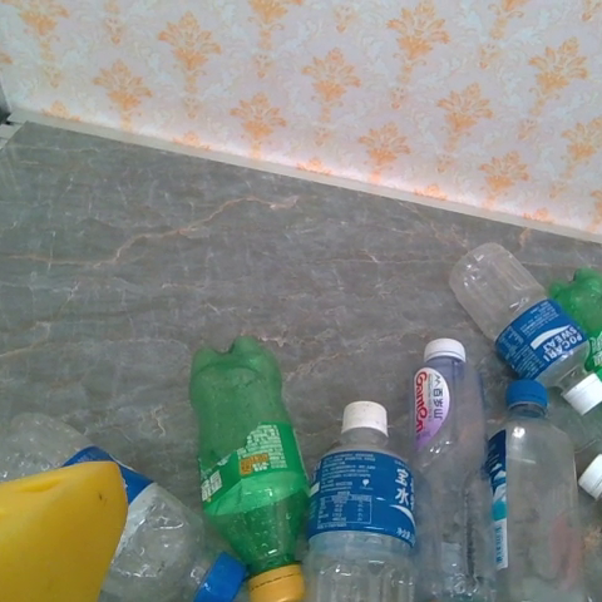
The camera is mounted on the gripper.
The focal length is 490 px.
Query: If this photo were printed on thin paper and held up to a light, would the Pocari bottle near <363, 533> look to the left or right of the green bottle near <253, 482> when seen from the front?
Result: Right.
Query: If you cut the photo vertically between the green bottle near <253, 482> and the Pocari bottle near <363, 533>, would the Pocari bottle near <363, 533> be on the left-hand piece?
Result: No.
